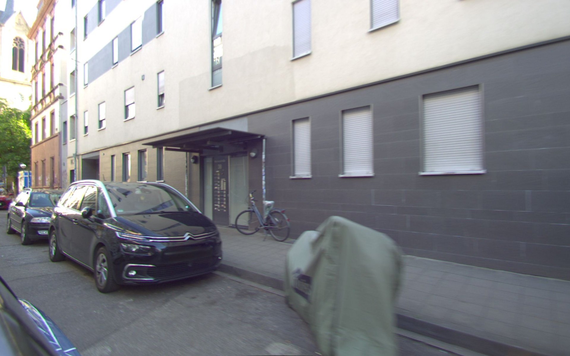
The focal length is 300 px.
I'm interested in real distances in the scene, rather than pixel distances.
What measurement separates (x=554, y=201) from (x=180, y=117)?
10.2 m

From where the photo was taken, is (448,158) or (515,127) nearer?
(515,127)

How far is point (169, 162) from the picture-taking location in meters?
11.0

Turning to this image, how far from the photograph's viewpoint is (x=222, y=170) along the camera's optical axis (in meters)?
9.20

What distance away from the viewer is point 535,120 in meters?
4.27

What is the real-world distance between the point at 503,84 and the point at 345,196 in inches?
126

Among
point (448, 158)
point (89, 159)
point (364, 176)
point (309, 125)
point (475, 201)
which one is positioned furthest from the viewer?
point (89, 159)

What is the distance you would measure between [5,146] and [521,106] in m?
46.8

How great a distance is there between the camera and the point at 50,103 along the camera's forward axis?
23.3m

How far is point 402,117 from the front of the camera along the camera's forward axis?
17.9 ft

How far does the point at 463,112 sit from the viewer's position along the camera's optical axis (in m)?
4.93

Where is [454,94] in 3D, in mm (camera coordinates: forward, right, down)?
(5116, 2996, -1388)

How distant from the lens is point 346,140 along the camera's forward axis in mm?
6369

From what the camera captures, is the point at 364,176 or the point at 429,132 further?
the point at 364,176

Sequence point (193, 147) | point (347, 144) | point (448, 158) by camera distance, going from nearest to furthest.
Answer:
point (448, 158) < point (347, 144) < point (193, 147)

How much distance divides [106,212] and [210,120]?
18.2 feet

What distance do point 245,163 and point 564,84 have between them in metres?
6.72

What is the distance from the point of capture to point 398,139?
553 centimetres

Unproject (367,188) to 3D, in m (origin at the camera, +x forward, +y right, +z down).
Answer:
(5.91, 1.74, 0.22)

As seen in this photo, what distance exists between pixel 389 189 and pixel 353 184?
28.9 inches

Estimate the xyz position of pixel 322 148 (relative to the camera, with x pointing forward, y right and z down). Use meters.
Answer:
(6.65, 0.93, -0.61)

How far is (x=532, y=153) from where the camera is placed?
14.0ft

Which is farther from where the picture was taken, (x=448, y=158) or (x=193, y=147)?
(x=193, y=147)
